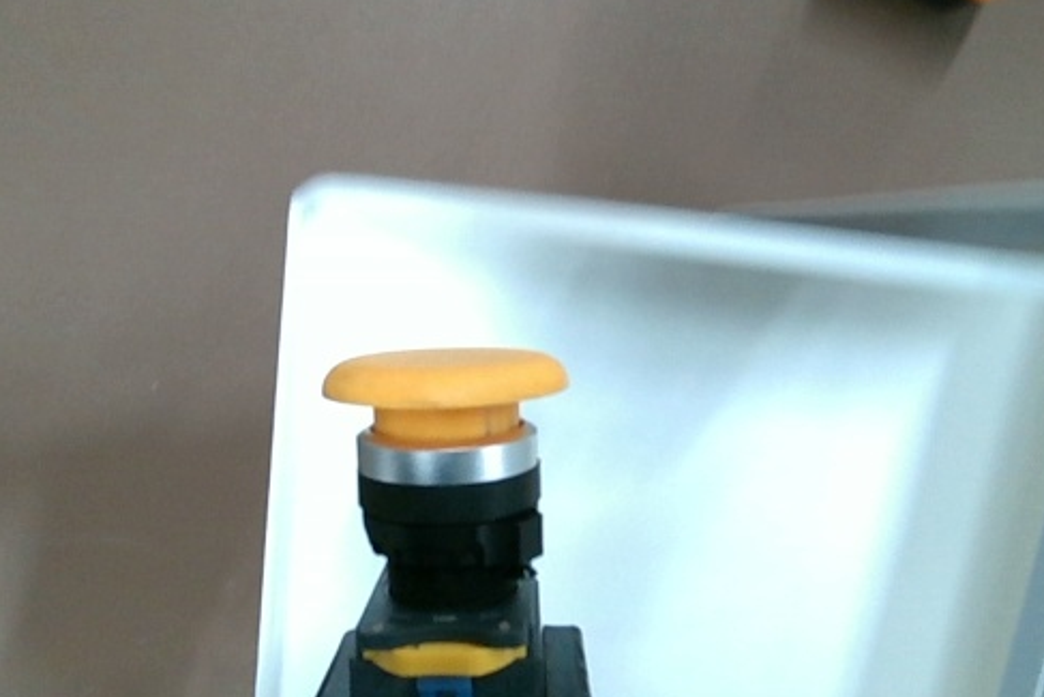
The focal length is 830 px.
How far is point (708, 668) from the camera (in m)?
0.25
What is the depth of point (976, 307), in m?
0.21
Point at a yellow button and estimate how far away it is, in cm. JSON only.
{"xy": [436, 397], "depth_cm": 12.5}
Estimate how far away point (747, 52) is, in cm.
41.0
